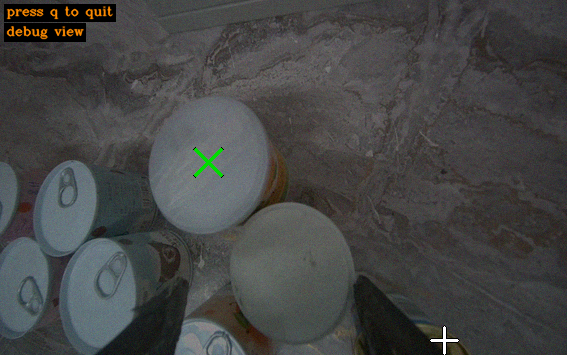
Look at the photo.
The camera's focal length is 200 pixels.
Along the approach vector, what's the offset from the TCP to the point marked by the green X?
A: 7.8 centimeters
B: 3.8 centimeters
B
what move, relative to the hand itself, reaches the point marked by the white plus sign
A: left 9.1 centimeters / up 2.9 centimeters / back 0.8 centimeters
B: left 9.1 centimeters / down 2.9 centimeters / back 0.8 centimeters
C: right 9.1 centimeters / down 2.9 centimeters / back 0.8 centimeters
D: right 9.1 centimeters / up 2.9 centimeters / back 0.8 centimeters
C
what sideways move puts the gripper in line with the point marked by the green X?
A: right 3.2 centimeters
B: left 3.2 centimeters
B
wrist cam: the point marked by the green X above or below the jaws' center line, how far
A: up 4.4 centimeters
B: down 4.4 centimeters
A
